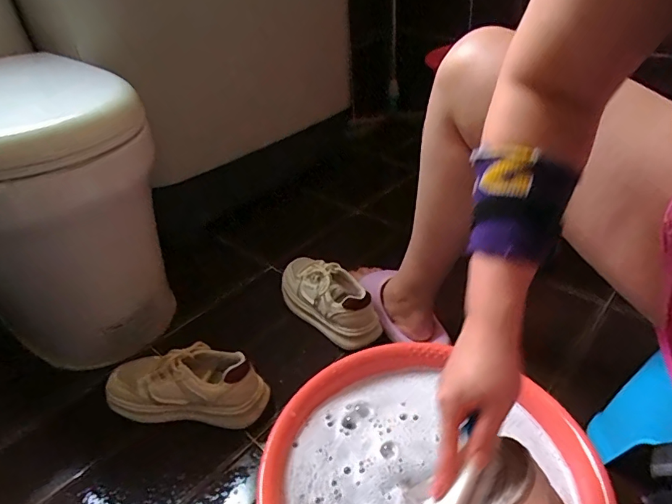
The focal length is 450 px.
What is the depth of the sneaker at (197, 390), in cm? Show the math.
Edges: (107, 380), (270, 391)
Real size across the line of sight ≈ 25.1 cm
Apparent size = √((270 − 107)² + (391 − 380)²) = 163 px
Depth = focal length × real size / apparent size = 450 × 25.1 / 163 = 69.3 cm
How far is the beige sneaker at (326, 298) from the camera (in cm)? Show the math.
Edges: (286, 265), (380, 336)
Real size across the line of sight ≈ 21.4 cm
Apparent size = √((380 − 286)² + (336 − 265)²) = 118 px
Depth = focal length × real size / apparent size = 450 × 21.4 / 118 = 81.6 cm
